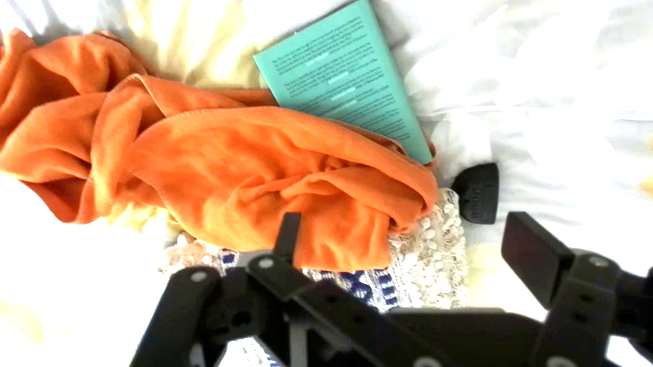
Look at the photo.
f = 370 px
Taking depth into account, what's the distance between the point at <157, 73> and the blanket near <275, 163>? ~7.9 inches
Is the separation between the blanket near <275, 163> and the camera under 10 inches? no
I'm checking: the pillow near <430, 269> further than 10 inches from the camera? yes
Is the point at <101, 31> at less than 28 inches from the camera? yes
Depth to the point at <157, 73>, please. ~20.2 inches
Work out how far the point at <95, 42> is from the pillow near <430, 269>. ~21.4 inches
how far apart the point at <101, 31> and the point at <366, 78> ~13.6 inches
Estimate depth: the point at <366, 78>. ~19.1 inches
